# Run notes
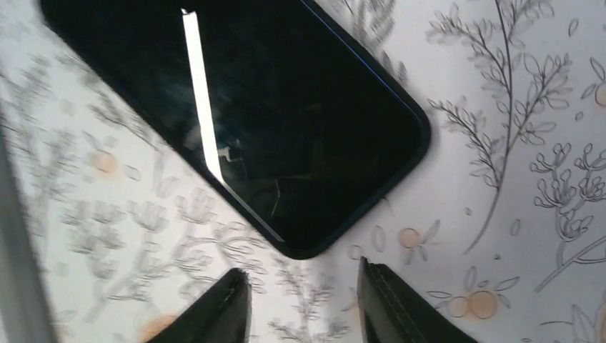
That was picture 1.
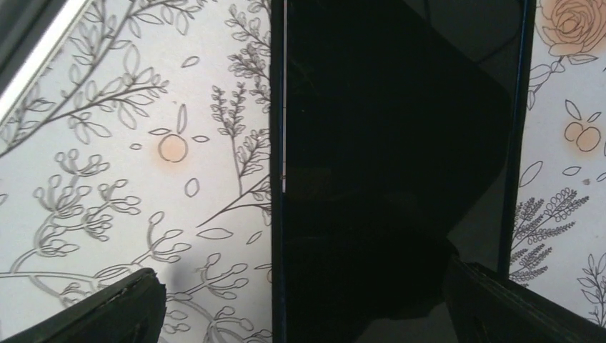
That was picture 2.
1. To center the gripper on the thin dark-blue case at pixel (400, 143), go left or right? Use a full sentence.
To center on the thin dark-blue case at pixel (400, 143), the arm must translate right.
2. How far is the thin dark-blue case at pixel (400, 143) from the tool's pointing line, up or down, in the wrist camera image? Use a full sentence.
The gripper's vertical error to the thin dark-blue case at pixel (400, 143), expressed in its own frame, is 0.038 metres up.
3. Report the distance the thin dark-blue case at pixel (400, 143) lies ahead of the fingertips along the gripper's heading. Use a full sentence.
In the pointing direction, the distance still to close between the jaws and the thin dark-blue case at pixel (400, 143) is 0.024 metres.
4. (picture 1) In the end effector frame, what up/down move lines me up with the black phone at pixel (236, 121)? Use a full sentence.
Measured in the wrist cam image, the black phone at pixel (236, 121)'s vertical distance from the end effector's aim line is 0.039 metres up.
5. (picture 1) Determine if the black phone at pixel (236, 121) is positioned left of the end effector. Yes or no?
Yes
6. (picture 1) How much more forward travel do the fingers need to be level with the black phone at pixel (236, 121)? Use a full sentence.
Along the tool axis, the black phone at pixel (236, 121) sits beyond the tool tip by 0.045 metres.
